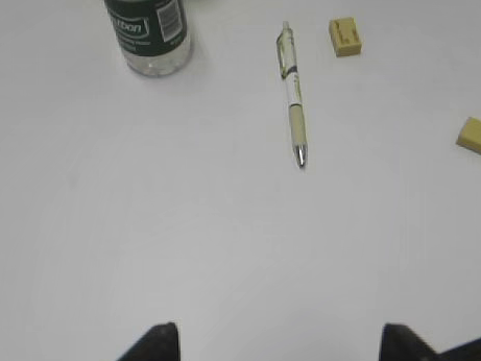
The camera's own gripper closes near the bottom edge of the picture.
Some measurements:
my fingertips and the bottle near (148,20): how far apart, in m? Round it. Answer in JSON. -> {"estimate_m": 0.33}
What's the spacing between the jaw tips and the pen near (285,41), in m? Round it. Answer in JSON. -> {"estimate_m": 0.37}
